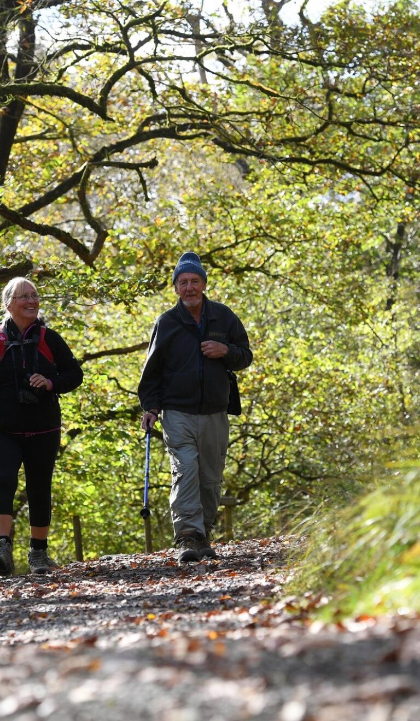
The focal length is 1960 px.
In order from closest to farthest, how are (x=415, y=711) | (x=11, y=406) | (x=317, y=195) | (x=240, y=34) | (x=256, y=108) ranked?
(x=415, y=711) → (x=11, y=406) → (x=240, y=34) → (x=256, y=108) → (x=317, y=195)

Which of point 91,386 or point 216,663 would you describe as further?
point 91,386

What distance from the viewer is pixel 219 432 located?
15375mm

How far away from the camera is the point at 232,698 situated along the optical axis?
4953 mm

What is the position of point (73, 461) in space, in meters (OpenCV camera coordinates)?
(-2.02, 1.50, 29.08)

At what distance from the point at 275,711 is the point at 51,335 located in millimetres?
11127

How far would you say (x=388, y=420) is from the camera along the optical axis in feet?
89.4

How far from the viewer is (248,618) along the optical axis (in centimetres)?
894

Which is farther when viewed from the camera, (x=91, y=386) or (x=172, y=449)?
(x=91, y=386)

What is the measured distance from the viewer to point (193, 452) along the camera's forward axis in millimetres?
15039

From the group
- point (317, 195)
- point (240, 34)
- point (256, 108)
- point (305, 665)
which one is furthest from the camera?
point (317, 195)

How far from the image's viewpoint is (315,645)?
5.77 m

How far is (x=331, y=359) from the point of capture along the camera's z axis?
3716 centimetres

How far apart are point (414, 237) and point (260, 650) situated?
50.1 metres

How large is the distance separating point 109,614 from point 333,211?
22.9 meters

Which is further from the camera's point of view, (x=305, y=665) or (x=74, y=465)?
(x=74, y=465)

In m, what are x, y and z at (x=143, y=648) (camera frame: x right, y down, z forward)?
(-0.22, 0.94, 6.37)

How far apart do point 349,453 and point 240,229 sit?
18.4 meters

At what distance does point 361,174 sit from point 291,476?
8885 millimetres

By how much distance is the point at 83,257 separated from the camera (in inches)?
1069

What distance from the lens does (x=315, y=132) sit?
87.2ft

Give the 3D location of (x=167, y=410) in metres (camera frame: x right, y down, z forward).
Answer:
(-0.33, 0.39, 15.17)

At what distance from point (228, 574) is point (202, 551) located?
5.98 ft
